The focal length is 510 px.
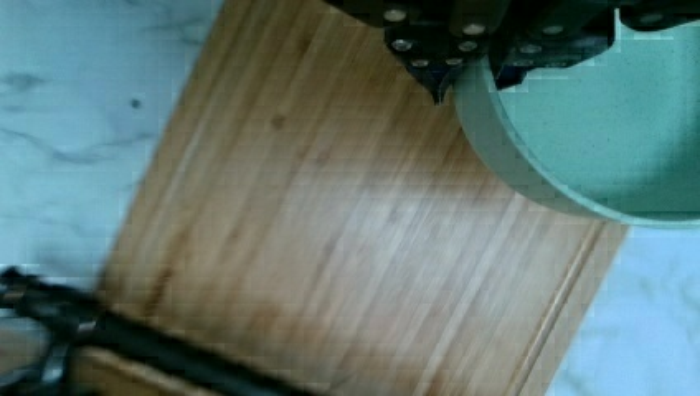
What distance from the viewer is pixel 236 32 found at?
32.6 cm

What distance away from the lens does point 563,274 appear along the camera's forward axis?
1.090ft

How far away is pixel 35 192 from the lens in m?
0.348

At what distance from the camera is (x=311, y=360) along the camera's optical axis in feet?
1.105

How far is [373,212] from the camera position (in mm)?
331

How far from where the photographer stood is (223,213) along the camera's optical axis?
33.1 centimetres

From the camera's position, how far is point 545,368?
1.103 feet

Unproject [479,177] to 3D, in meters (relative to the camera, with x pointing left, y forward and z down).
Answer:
(-0.079, 0.330, -0.010)

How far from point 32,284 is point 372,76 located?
0.736ft

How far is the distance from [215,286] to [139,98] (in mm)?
137

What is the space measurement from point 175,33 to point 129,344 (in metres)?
0.201

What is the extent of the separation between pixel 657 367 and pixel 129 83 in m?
0.412

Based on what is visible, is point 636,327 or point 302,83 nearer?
point 302,83

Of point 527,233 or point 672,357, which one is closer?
point 527,233

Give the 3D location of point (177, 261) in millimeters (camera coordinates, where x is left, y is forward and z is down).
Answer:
(117, 333, 45)

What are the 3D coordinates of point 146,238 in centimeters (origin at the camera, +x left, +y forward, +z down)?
(13.7, 33.2, 3.0)

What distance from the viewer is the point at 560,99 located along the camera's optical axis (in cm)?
19.8

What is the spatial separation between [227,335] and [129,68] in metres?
0.191

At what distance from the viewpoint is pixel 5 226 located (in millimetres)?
349

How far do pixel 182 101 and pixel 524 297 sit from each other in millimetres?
255
